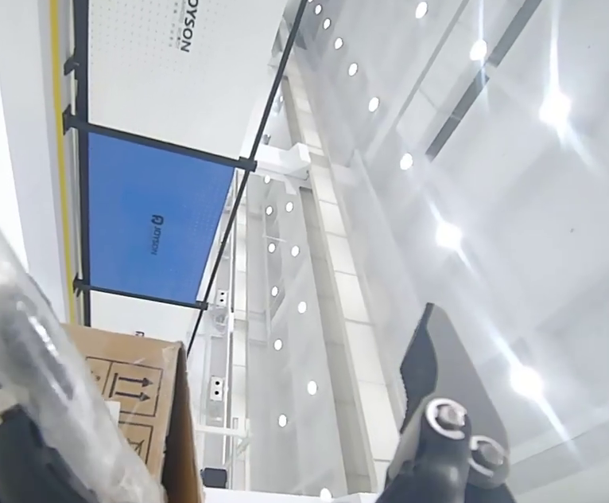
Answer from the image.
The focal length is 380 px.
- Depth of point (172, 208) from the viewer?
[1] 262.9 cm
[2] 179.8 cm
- 1
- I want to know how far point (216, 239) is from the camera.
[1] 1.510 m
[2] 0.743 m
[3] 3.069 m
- 3
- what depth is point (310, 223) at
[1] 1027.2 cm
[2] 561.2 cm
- 1
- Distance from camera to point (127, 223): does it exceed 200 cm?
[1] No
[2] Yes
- 2
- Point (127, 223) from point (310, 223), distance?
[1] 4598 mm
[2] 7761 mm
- 2
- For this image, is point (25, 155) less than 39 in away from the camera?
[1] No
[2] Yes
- 1
